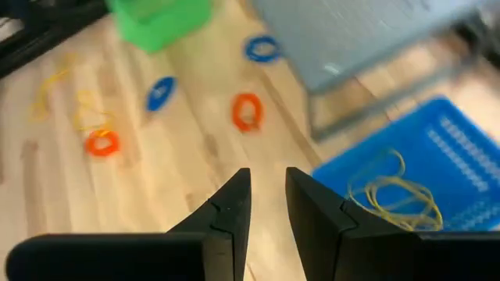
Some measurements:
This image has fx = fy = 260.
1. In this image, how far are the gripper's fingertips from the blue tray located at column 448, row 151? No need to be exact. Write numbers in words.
Twenty-five centimetres
